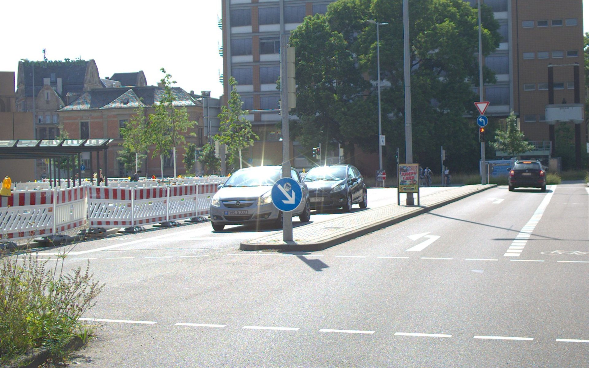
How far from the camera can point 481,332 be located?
949 centimetres

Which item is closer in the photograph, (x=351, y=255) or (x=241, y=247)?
(x=351, y=255)

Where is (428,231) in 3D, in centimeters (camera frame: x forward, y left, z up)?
(2259, -293, -110)

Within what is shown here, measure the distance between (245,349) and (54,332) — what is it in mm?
1591

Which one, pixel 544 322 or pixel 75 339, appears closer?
pixel 75 339

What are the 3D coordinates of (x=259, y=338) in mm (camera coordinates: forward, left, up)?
(9151, 288, -1369)

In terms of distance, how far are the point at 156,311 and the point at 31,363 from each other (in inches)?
145

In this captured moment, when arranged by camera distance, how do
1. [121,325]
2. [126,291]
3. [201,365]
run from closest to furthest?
[201,365], [121,325], [126,291]

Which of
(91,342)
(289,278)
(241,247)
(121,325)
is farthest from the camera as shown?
(241,247)

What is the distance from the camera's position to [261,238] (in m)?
21.1

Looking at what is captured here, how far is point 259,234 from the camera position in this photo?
2235 centimetres

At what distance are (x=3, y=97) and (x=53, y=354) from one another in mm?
57187

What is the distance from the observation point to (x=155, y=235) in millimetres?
23632

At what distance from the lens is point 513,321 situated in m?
10.1

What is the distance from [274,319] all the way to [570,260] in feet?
24.2

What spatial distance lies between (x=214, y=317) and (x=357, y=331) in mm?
1532

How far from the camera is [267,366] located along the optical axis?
800 cm

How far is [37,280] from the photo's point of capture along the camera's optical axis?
809 cm

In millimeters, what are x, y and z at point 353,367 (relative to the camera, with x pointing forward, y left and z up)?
(7769, -454, -1378)

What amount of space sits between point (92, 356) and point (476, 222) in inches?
730

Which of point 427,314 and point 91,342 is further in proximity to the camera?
point 427,314

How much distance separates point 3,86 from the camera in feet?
205

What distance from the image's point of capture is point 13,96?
62.6 meters
